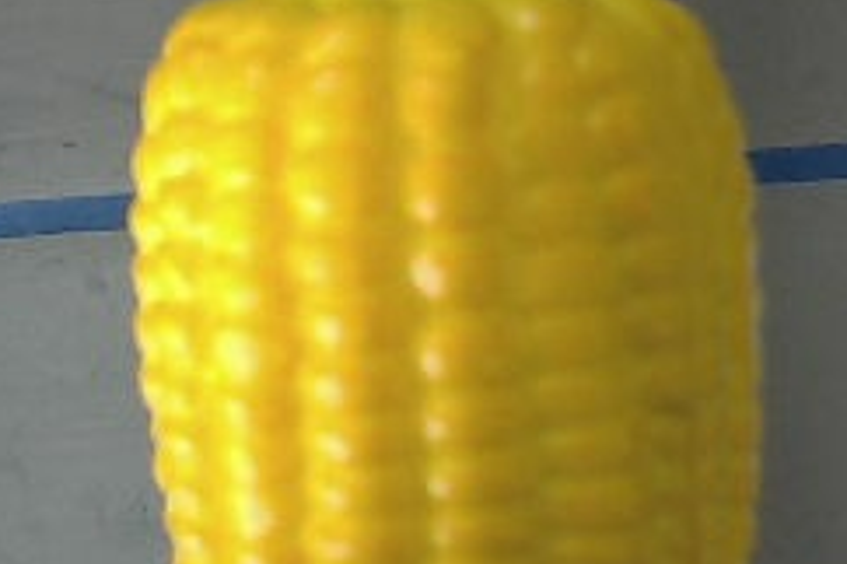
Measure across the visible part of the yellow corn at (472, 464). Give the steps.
True size ~ 4.9 cm
Endpoints: (155, 464), (757, 464)
Size in pixels = 757 - 155 = 602 px
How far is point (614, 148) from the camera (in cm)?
11.8
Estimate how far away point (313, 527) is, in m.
0.120
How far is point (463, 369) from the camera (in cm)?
11.5
